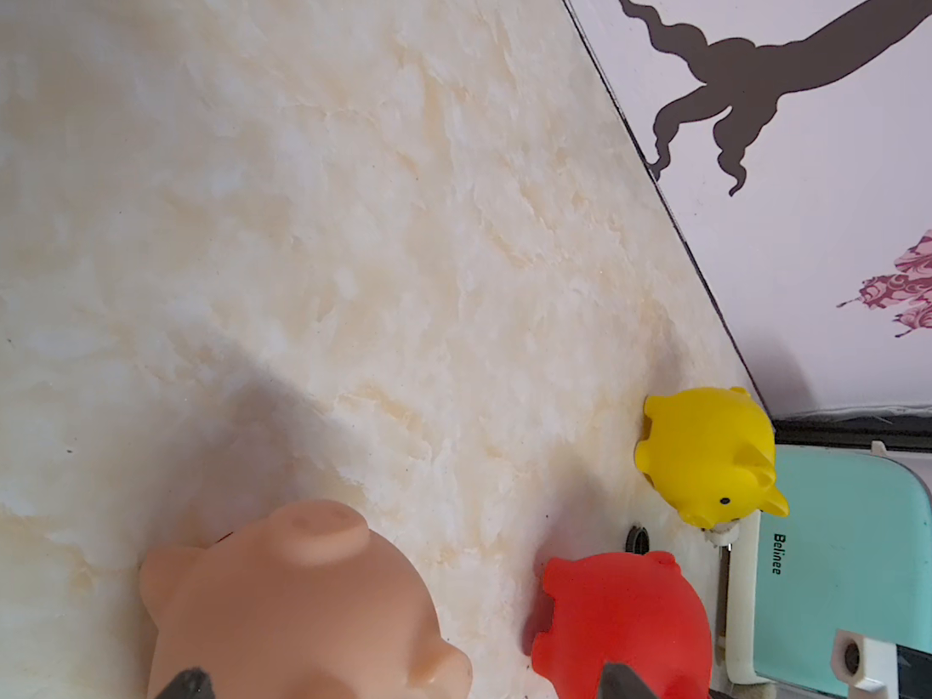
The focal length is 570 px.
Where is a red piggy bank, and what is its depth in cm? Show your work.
Position in the image: (627, 614)
Edges: (532, 657), (712, 641)
Span in the image = sqrt((712 - 532)**2 + (657 - 641)**2) = 181 px
True span ~ 11.2 cm
Distance from the camera = focal length * true span / span in the image = 570 * 11.2 / 181 = 35.3 cm
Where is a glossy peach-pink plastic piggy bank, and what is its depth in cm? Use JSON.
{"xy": [298, 610], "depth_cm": 17.3}
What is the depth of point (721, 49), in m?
0.503
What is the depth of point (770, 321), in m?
0.768
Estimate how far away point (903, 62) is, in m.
0.466
